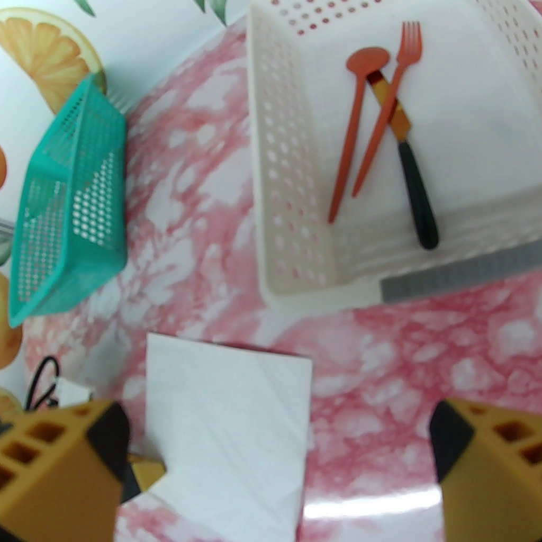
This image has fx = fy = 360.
Is the fork at (409, 53) closer to the left or right edge of the photo? Right.
Is 'go right' good advice for getting the gripper to the orange spoon at (367, 61), judging by the camera view? Yes.
